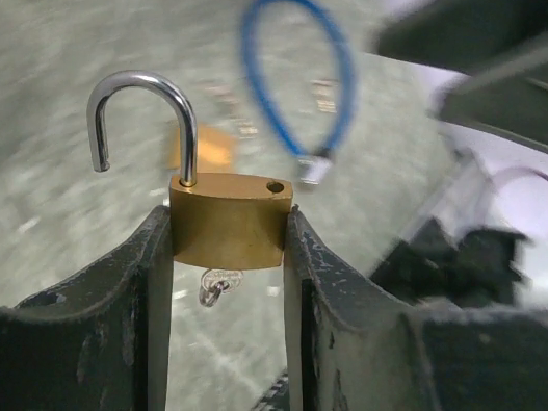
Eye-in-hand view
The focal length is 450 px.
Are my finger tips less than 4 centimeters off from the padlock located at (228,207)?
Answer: yes
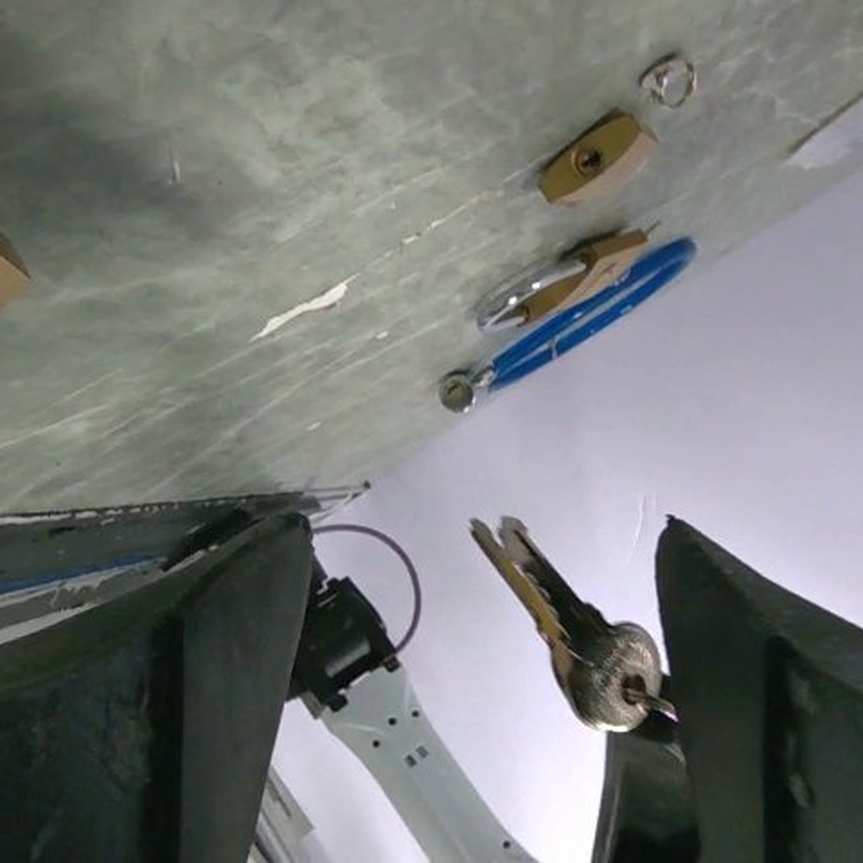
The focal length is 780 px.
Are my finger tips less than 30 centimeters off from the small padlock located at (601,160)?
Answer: yes
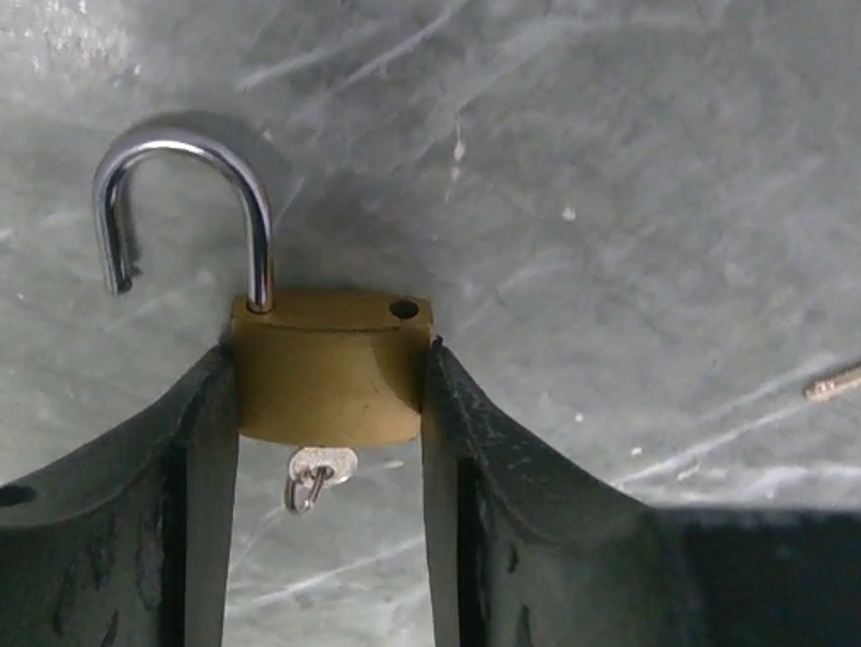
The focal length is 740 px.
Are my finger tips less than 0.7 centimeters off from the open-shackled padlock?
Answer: no
